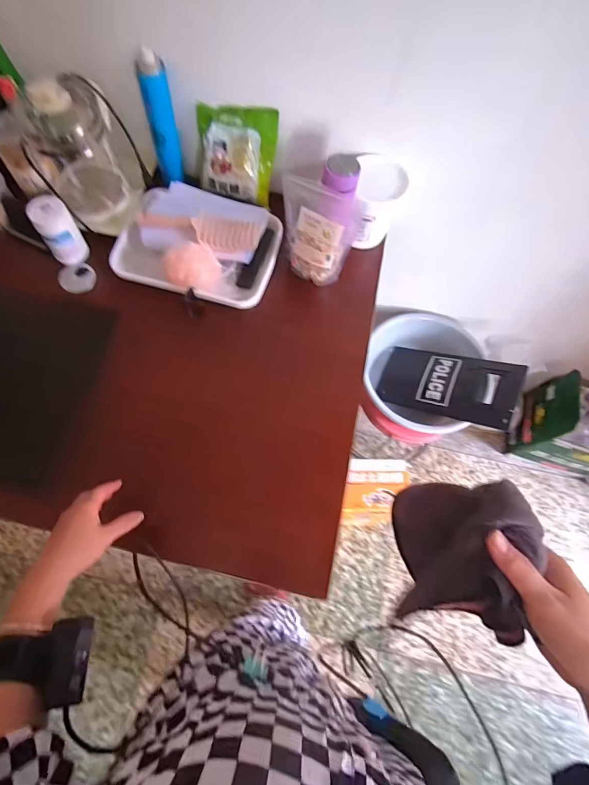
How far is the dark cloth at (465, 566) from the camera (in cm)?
35.0
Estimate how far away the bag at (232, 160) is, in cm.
77.7
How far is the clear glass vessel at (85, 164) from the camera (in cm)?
72.6
